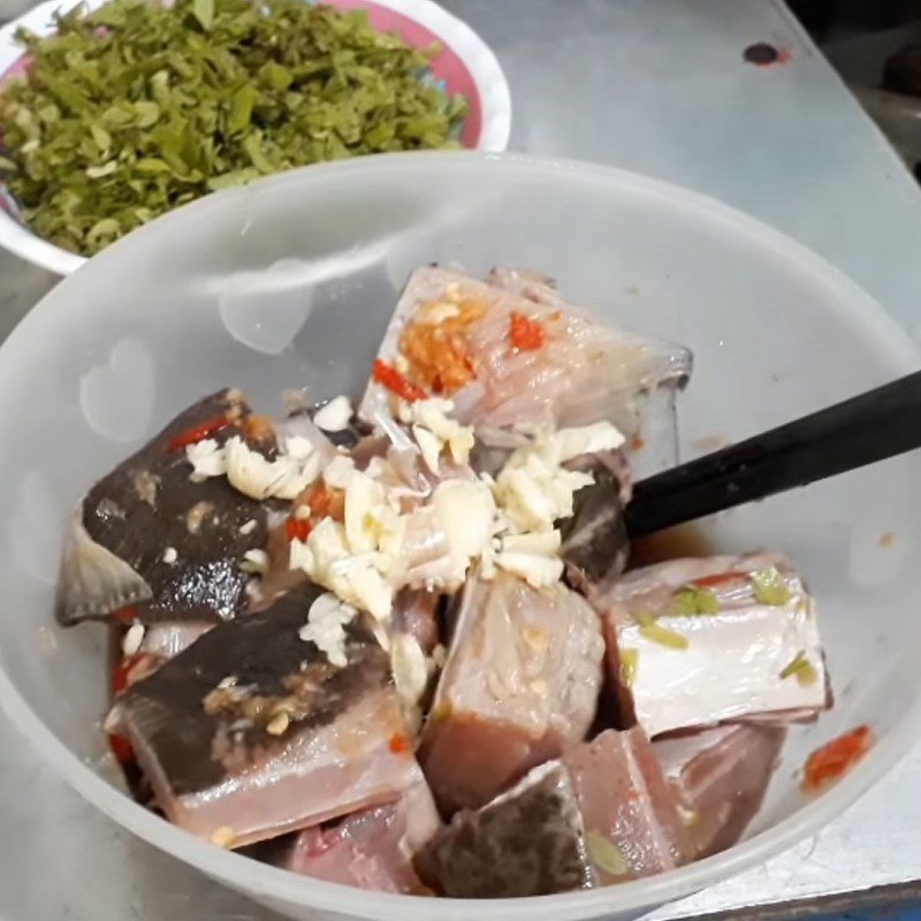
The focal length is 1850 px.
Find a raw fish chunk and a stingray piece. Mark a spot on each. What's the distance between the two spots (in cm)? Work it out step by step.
Raw fish chunk: pixel (527, 377), depth ≈ 45.0 cm
Stingray piece: pixel (269, 729), depth ≈ 37.6 cm
Offset in the image plane ≈ 9.3 cm
Depth offset = 45.0 − 37.6 = 7.4 cm
Distance = √(offset in the image plane² + depth offset²) = √(9.3² + 7.4²) = 11.9 cm
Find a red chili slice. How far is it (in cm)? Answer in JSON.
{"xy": [835, 759], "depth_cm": 38.5}
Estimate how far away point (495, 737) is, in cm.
39.8
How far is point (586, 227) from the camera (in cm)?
45.8
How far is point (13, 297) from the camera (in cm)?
50.1
